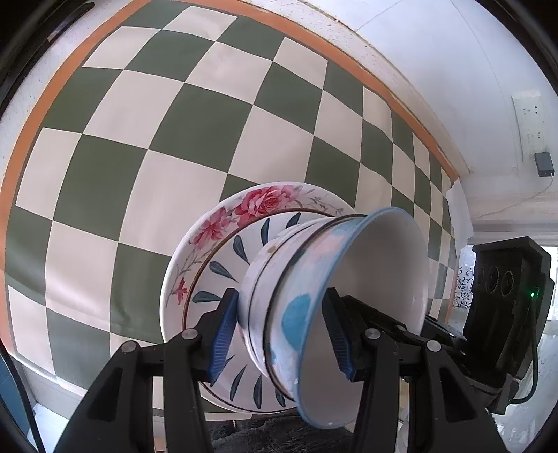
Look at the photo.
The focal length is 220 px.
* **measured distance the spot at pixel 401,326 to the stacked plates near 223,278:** 123 mm.
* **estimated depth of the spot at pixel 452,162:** 432 mm.
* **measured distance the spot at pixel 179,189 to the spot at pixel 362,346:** 163 mm.
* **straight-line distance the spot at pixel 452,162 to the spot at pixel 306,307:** 639 mm.
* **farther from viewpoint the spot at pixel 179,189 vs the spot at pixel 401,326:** The spot at pixel 179,189.
